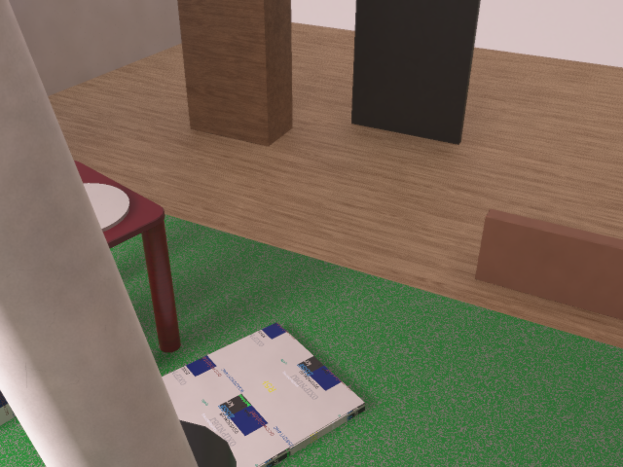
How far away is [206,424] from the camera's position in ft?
2.11

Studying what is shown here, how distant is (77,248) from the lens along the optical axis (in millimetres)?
232

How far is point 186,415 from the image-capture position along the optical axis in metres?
0.65

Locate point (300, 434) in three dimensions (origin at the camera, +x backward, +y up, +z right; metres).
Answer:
(-0.635, -0.192, -0.011)

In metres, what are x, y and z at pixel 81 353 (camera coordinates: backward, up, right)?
(-0.243, -0.044, -0.085)

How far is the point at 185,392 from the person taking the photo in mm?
679

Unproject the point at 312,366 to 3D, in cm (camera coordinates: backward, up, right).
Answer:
(-71.3, -14.2, 0.1)

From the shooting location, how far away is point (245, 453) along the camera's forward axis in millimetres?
615

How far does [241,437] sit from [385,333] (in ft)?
0.73

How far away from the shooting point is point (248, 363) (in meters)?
0.71

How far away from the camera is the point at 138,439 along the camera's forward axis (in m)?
0.28

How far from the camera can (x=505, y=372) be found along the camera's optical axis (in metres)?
0.72

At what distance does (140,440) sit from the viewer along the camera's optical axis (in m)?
0.28
